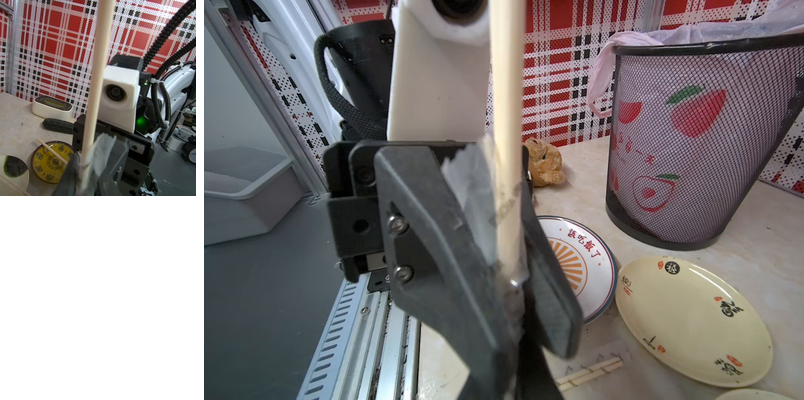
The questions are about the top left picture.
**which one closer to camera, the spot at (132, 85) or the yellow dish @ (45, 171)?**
spot at (132, 85)

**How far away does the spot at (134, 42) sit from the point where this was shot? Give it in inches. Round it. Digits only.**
23

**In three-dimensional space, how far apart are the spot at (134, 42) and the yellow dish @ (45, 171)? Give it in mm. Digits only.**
636

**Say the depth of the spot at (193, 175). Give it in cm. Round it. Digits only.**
52

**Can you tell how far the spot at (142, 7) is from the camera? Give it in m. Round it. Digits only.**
0.55

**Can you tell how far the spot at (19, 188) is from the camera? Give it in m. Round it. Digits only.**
0.23

